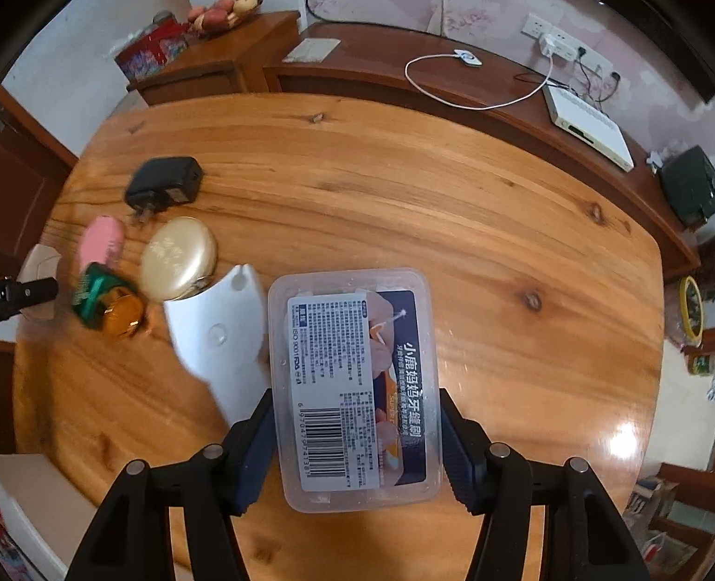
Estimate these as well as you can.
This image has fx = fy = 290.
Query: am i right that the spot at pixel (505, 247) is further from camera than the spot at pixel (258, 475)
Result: yes
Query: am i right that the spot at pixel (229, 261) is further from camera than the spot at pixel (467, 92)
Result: no
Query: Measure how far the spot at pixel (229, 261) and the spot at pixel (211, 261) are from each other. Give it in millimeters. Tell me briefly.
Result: I'd say 12 mm.
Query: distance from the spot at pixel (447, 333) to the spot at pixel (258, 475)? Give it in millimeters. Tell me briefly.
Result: Roughly 109 mm.
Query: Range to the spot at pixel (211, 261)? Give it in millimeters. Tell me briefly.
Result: 140 mm.
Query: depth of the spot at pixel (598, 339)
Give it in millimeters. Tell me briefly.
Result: Approximately 138 mm.
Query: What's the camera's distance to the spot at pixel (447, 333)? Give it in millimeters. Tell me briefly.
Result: About 140 mm.
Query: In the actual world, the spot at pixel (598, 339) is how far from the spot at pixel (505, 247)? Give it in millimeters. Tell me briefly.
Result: Somewhere around 92 mm.
